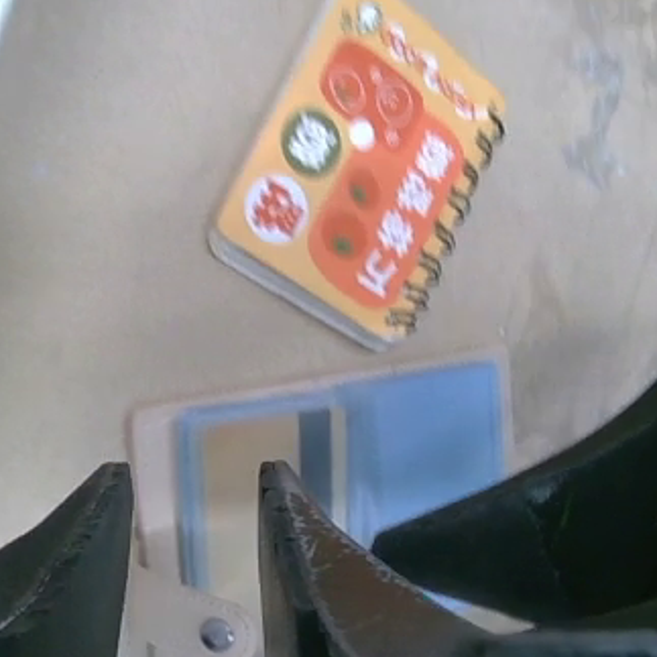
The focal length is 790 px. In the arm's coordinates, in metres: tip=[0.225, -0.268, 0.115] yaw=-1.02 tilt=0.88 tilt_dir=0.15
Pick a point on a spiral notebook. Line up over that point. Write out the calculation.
Spiral notebook: at (346, 202)
Going straight down, the gripper lands at: (59, 416)
Offset right in the image ≈ 0.094 m
Offset up in the image ≈ 0.069 m
Image right, in the arm's axes = (cos(yaw), sin(yaw)) = (cos(-1.02), sin(-1.02)) = (0.523, -0.852)
Image up, in the arm's axes = (-sin(yaw), cos(yaw)) = (0.852, 0.523)
Move = offset right × image right + offset up × image up = 0.094 × (0.523, -0.852) + 0.069 × (0.852, 0.523) = (0.108, -0.044) m
Goal = tip + move = (0.225, -0.268) + (0.108, -0.044) = (0.333, -0.312) m
Distance to move = √(0.108² + (-0.044)²) = 0.117 m
Already lined up (within 0.02 m)? 0.117 ≥ 0.02, so no
